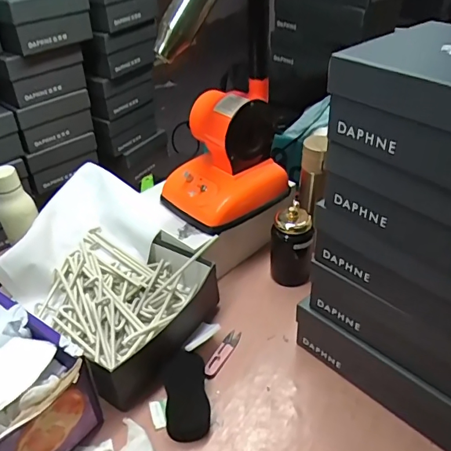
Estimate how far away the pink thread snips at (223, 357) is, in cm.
77.2
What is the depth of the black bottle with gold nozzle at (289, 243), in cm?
86.6
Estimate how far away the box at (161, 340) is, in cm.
78.8
